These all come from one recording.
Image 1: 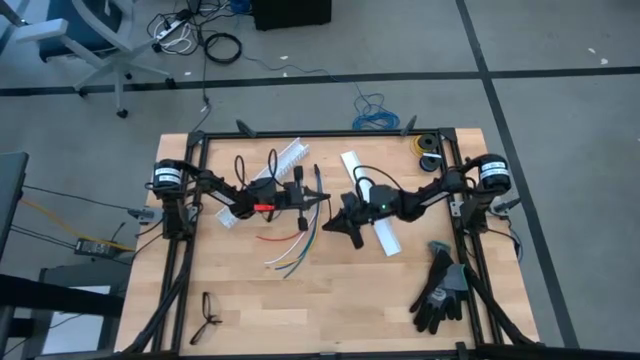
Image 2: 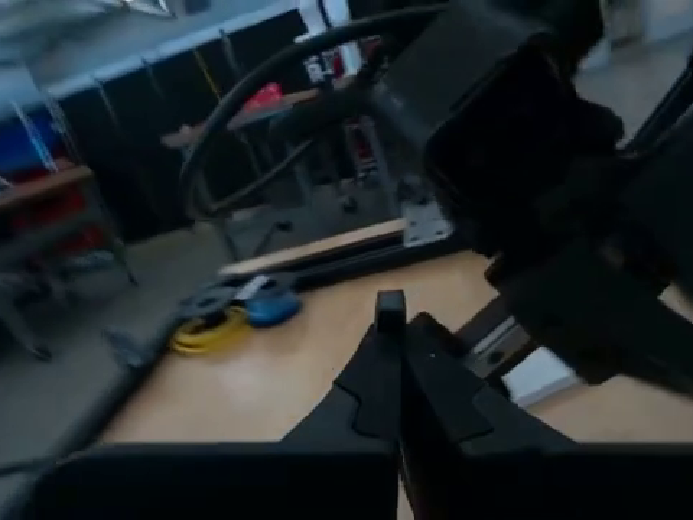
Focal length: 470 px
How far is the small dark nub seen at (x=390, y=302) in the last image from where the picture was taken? 0.11 m
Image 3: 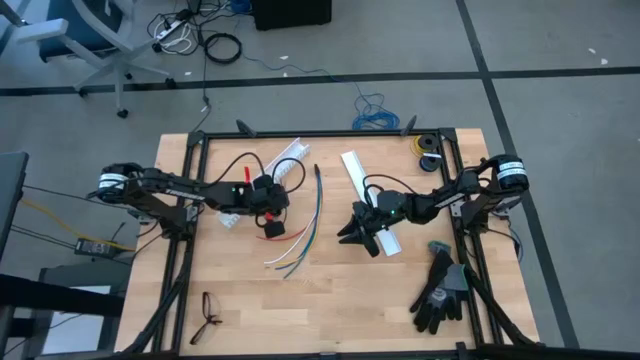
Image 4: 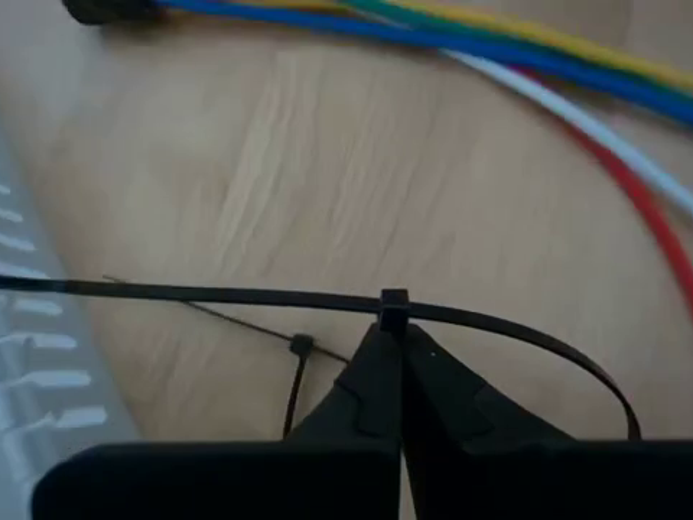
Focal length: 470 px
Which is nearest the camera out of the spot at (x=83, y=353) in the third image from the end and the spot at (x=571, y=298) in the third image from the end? the spot at (x=571, y=298) in the third image from the end
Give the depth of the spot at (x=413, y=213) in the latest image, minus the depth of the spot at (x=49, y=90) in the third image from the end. -4.00 m
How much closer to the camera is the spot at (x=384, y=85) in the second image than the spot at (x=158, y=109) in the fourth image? 0.06 m
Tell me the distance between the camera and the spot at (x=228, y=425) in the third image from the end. 0.36 m
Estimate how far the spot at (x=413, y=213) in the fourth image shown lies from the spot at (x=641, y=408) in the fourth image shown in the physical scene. 0.09 m
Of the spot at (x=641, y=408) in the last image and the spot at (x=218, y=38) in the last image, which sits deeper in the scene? the spot at (x=218, y=38) in the last image
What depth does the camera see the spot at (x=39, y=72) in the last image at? 0.21 m
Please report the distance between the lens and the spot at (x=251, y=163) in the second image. 3.70 m
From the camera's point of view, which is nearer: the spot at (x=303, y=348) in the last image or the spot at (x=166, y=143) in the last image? the spot at (x=303, y=348) in the last image
